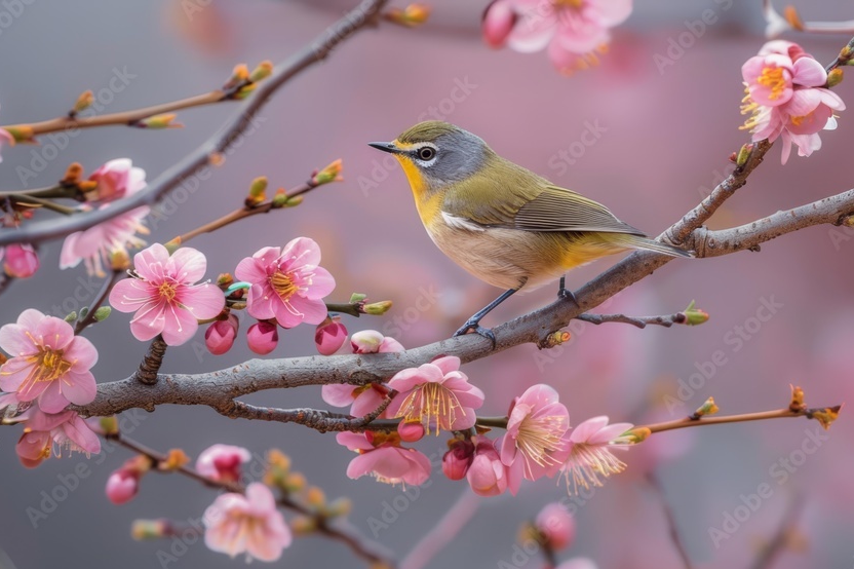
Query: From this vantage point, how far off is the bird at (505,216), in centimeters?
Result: 45.1 centimeters
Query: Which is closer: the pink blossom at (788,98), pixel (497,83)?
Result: the pink blossom at (788,98)
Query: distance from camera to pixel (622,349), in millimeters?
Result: 598 millimeters
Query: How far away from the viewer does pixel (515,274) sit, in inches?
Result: 17.1 inches
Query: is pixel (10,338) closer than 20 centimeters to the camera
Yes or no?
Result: no
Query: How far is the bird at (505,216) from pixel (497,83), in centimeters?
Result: 19.1 centimeters
